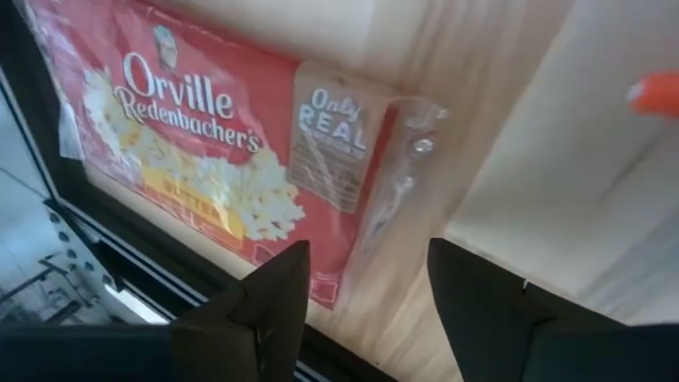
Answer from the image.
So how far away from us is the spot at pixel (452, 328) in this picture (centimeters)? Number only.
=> 8.9
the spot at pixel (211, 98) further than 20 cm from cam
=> Nope
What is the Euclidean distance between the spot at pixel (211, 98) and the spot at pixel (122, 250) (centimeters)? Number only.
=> 16.7
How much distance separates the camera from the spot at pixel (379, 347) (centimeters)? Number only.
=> 16.8
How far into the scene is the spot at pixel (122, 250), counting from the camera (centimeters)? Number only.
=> 22.9
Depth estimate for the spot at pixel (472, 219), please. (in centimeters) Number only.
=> 10.7
